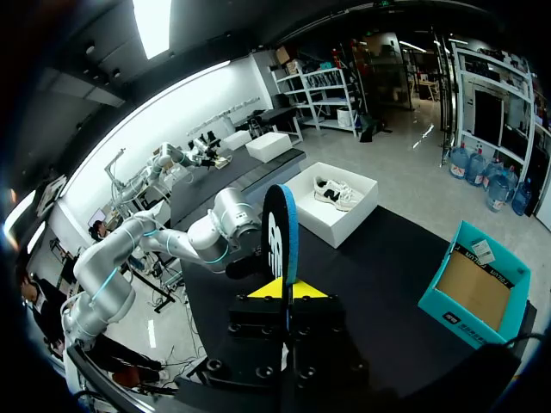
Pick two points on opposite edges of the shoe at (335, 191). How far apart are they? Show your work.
True size ≈ 11.3 cm
Endpoints: (331, 202), (341, 181)
Size in the image = sqrt((341 - 331)^2 + (202 - 181)^2) = 23 px
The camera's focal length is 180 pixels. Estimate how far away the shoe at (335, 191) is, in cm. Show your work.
Depth = focal length * true size / size in the image = 180 * 11.3 / 23 = 88.4 cm
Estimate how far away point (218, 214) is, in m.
0.479
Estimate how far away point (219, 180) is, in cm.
160.0
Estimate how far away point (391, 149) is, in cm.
252.4
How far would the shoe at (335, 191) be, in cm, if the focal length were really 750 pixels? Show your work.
Depth = focal length * true size / size in the image = 750 * 11.3 / 23 = 368.5 cm
